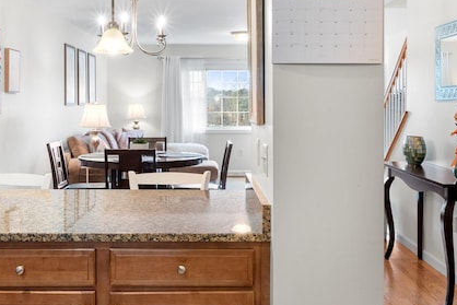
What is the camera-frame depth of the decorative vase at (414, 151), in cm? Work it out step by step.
Edges: (414, 135), (414, 167)
Actual size parallel to the image plane ≈ 25.0 cm
Apparent size = 167 − 135 = 32 px
Focal length ≈ 490 px
Distance from the camera = focal length × actual size ÷ apparent size = 490 × 25.0 ÷ 32 = 382.8 cm
